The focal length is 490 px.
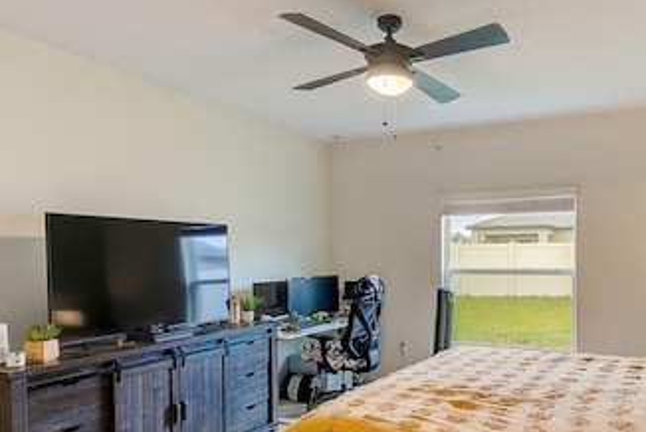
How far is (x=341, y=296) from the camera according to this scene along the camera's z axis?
551 cm

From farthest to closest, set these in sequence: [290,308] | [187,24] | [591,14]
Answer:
[290,308], [187,24], [591,14]

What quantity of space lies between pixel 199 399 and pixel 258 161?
2277 millimetres

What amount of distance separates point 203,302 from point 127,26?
1.83 meters

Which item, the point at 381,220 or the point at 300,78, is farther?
the point at 381,220

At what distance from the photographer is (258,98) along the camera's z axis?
4298 millimetres

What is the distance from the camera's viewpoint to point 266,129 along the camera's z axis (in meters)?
5.03

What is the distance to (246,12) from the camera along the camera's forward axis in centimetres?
278

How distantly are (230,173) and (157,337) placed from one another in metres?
1.70

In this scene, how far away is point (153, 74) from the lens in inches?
154

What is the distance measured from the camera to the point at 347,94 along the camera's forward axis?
4.00m

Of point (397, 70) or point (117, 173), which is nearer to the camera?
point (397, 70)

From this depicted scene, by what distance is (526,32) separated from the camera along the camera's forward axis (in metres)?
2.68

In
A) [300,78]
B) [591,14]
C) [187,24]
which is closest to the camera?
[591,14]

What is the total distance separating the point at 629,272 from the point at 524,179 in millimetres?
1294

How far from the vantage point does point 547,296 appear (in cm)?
435

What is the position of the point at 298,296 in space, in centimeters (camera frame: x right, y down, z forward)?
(-19, 82, 493)

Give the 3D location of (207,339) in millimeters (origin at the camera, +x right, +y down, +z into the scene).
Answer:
(-751, 879, 3566)

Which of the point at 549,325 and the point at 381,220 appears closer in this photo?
the point at 549,325

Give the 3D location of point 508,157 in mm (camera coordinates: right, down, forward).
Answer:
(1837, -568, 4547)

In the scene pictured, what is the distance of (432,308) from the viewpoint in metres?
4.91

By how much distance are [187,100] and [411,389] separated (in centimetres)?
302

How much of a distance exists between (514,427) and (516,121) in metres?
3.37
